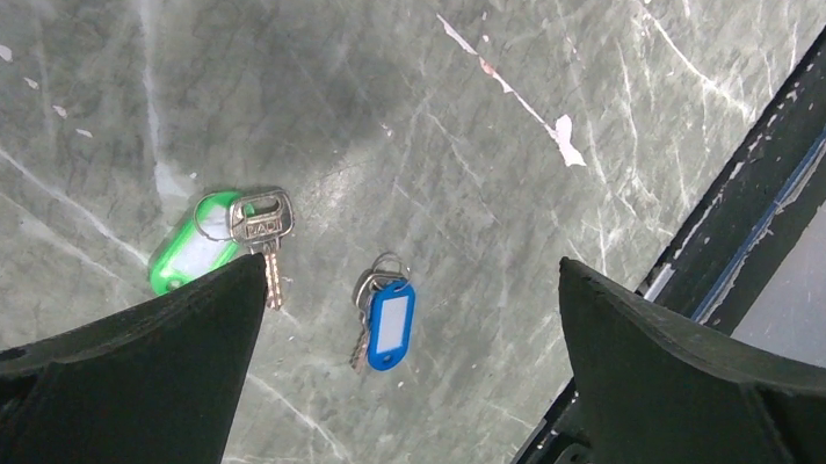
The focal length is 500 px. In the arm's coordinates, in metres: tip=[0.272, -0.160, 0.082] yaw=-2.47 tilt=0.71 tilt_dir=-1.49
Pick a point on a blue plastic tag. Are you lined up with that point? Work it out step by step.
Blue plastic tag: at (393, 303)
Going straight down, the gripper lands at: (342, 200)
Offset right in the image ≈ 0.022 m
Offset up in the image ≈ -0.052 m
Image right, in the arm's axes = (cos(yaw), sin(yaw)) = (cos(-2.47), sin(-2.47)) = (-0.783, -0.622)
Image up, in the arm's axes = (-sin(yaw), cos(yaw)) = (0.622, -0.783)
Move = offset right × image right + offset up × image up = 0.022 × (-0.783, -0.622) + (-0.052) × (0.622, -0.783) = (-0.050, 0.027) m
New position = tip + move = (0.272, -0.160) + (-0.050, 0.027) = (0.222, -0.133) m
Distance to move = √((-0.050)² + 0.027²) = 0.057 m
Lined up (within 0.02 m)? 0.057 ≥ 0.02, so no
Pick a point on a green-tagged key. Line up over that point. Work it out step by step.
Green-tagged key: at (195, 254)
Going straight down, the gripper lands at: (342, 200)
Offset right in the image ≈ -0.058 m
Offset up in the image ≈ -0.012 m
Image right, in the arm's axes = (cos(yaw), sin(yaw)) = (cos(-2.47), sin(-2.47)) = (-0.783, -0.622)
Image up, in the arm's axes = (-sin(yaw), cos(yaw)) = (0.622, -0.783)
Move = offset right × image right + offset up × image up = -0.058 × (-0.783, -0.622) + (-0.012) × (0.622, -0.783) = (0.038, 0.045) m
New position = tip + move = (0.272, -0.160) + (0.038, 0.045) = (0.310, -0.115) m
Distance to move = √(0.038² + 0.045²) = 0.059 m
Lined up to begin with (within 0.02 m)? 0.059 ≥ 0.02, so no
